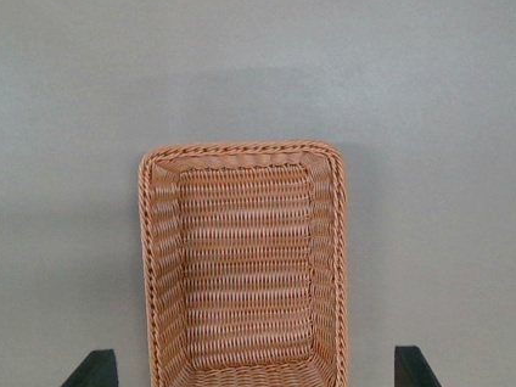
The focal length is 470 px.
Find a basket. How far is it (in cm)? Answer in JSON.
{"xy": [242, 219], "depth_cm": 61.7}
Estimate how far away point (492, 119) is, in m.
0.614
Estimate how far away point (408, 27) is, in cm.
59.7
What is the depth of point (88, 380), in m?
0.129
